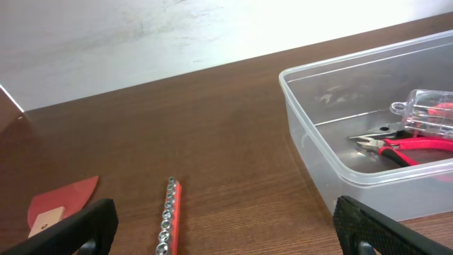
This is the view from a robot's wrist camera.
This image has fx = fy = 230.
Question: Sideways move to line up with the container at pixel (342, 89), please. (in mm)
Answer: right 159

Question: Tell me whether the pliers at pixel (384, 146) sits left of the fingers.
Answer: No.

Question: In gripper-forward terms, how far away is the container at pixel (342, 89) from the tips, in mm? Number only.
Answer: 237

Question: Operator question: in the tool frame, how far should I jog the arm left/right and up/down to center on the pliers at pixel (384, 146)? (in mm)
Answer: right 195, down 72

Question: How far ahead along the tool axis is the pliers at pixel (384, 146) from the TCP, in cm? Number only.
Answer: 17.3

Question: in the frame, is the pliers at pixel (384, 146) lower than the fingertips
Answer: No.

